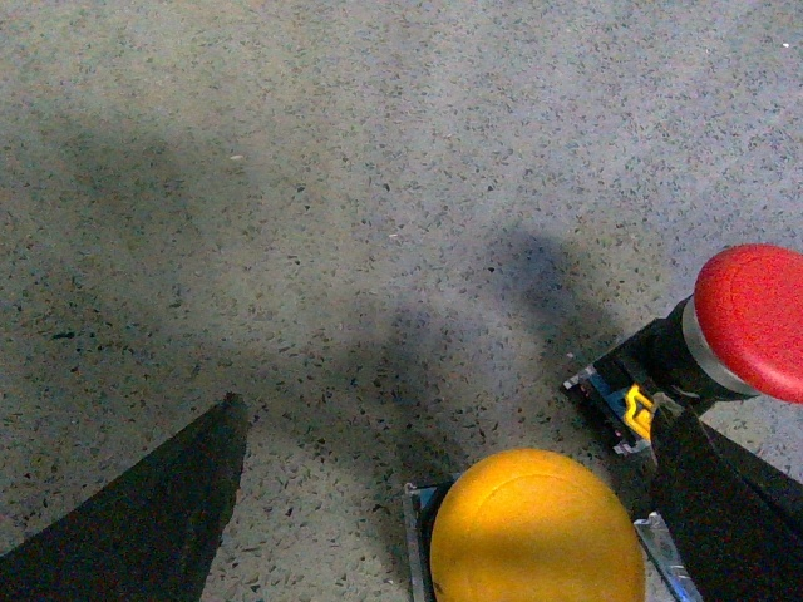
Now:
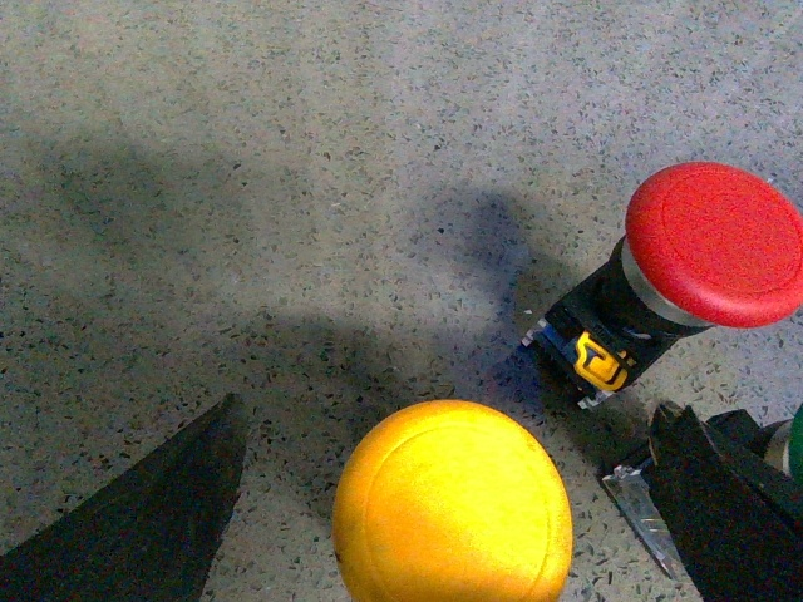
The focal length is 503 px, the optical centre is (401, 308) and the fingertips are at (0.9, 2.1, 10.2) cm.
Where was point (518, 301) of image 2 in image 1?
[561, 344]
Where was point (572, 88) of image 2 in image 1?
[619, 141]
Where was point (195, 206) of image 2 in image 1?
[258, 223]
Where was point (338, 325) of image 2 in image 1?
[391, 353]
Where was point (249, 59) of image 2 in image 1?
[315, 86]
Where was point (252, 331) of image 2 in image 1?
[310, 352]
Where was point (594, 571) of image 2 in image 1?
out of view
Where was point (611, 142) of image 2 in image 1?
[654, 197]
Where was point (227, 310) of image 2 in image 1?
[287, 329]
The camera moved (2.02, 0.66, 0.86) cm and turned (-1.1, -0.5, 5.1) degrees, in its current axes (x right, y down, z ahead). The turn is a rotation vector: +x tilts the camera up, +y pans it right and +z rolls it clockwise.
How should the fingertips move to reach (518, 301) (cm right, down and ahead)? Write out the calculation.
Same point in image 1: (561, 344)
Lens distortion: small
Corrected for the turn = (561, 344) rotated by (1.1, 0.5, -5.1) degrees = (568, 320)
Parallax in x = 568 - 518 = 50 px
Pixels from centre = 568 - 401 = 167 px
Depth = (focal length * move right - pixels from centre * move ahead) / parallax = (503 * 2.02 - 167 * 0.86) / 50 = (1016.06 - 143.62) / 50 = 872.44 / 50 = 17.4 cm
Right of the camera = (x - centre x) * depth / focal length = (518 - 401) * 17.4 / 503 = 4.0 cm
Down from the camera = (y - centre y) * depth / focal length = (301 - 308) * 17.4 / 503 = -0.2 cm
Offset = (right, down, depth) - fingertips = (4.0, -0.2, 17.4) - (0.9, 2.1, 10.2) = (3.1, -2.3, 7.2) cm
Between the fingers? no
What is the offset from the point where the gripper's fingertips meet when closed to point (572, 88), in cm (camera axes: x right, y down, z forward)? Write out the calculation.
Same point in image 1: (619, 141)
Lens distortion: small
Corrected for the turn = (619, 141) rotated by (1.1, 0.5, -5.1) degrees = (609, 110)
Parallax in x = 609 - 572 = 37 px
Pixels from centre = 609 - 401 = 208 px
Depth = (focal length * move right - pixels from centre * move ahead) / parallax = (503 * 2.02 - 208 * 0.86) / 37 = (1016.06 - 178.88) / 37 = 837.18 / 37 = 22.6 cm
Right of the camera: about 7.8 cm
Down from the camera: about -10.1 cm
Offset = (right, down, depth) - fingertips = (7.8, -10.1, 22.6) - (0.9, 2.1, 10.2) = (6.9, -12.2, 12.4) cm
Between the fingers? no
